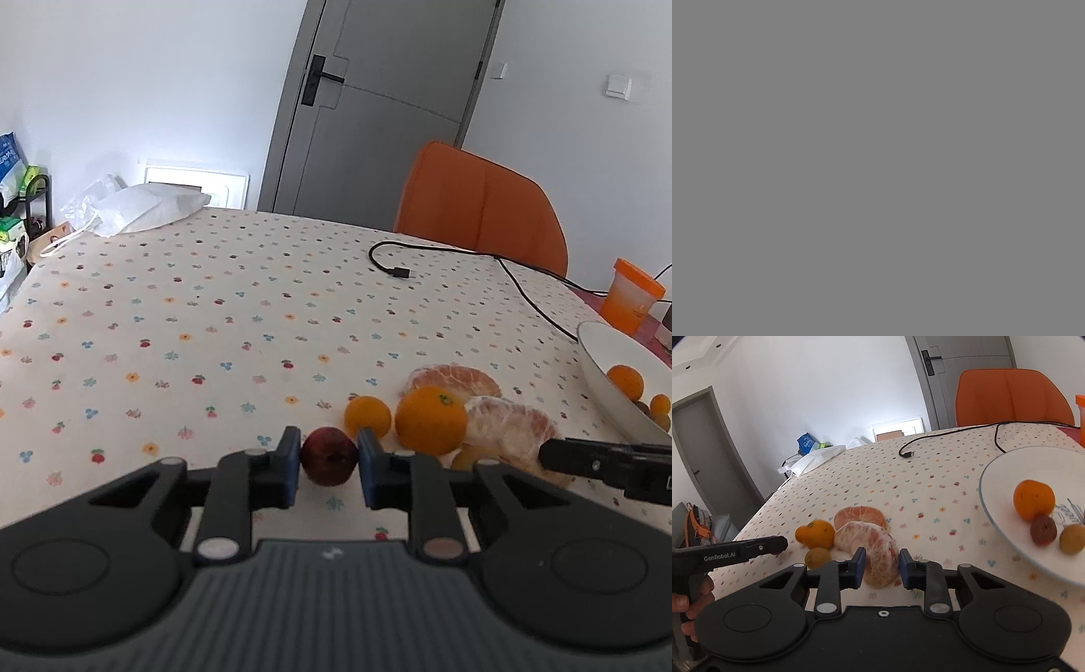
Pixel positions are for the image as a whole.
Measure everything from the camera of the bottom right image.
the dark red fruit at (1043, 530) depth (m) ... 0.11
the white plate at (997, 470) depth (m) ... 0.18
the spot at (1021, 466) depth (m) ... 0.19
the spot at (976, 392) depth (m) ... 0.52
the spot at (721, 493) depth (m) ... 1.87
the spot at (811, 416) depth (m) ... 1.74
